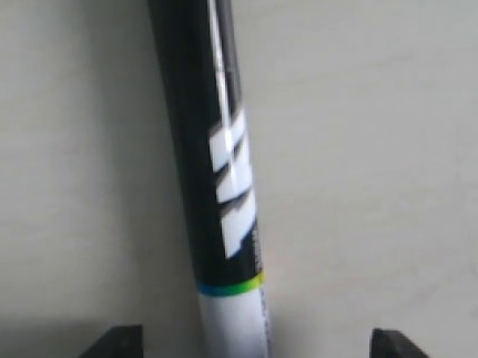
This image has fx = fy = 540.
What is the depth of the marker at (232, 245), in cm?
10.6
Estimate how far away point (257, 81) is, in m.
0.110
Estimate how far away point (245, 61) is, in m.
0.108
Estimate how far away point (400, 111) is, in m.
0.114
